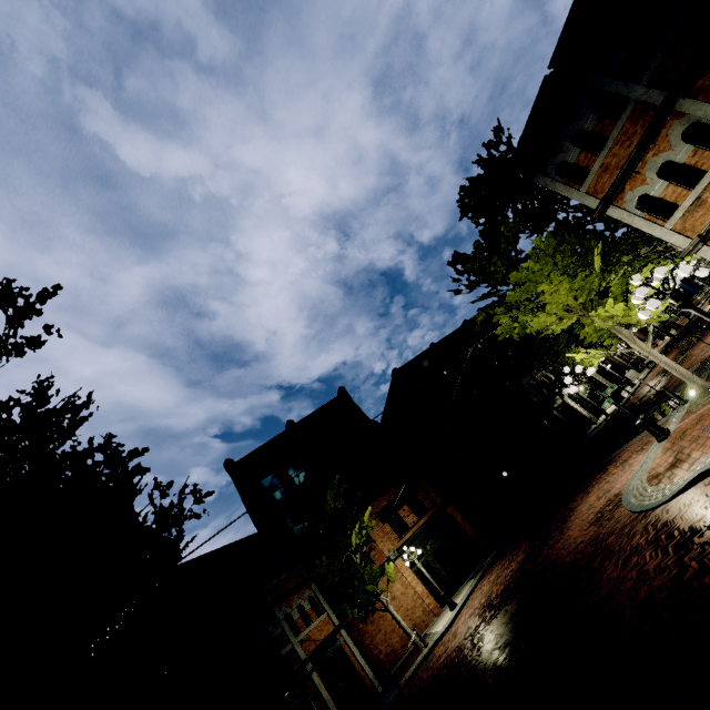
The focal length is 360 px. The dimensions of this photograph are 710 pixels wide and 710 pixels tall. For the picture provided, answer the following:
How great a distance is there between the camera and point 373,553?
72.9 feet

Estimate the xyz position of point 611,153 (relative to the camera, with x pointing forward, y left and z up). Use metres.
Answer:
(11.25, -8.14, 6.38)

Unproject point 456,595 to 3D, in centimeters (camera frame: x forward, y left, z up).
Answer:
(2080, -595, -1407)

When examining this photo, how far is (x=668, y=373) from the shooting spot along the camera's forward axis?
21500 mm

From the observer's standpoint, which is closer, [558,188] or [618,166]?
[618,166]

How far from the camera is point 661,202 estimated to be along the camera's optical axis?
11.0m

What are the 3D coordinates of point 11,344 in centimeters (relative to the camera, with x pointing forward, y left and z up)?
(524, 507, 16)

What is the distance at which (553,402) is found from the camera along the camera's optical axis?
2833 cm

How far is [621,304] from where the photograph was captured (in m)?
11.2

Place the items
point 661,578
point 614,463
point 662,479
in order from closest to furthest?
point 661,578
point 662,479
point 614,463

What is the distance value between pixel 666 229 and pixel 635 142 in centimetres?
279

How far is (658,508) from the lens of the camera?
28.3ft

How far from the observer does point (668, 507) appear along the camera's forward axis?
8.26 meters

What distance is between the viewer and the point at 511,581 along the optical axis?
14180 millimetres

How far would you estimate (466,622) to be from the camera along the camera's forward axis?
1501 cm

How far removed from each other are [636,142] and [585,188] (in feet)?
5.63

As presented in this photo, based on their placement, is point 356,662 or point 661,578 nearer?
point 661,578

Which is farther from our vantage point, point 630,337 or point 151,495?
point 630,337

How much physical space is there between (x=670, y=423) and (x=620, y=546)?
6.48 meters

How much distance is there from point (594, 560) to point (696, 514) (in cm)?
327

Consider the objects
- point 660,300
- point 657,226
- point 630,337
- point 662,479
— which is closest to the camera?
point 660,300

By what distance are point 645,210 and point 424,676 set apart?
19.0 metres

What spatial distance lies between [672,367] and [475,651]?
37.7ft
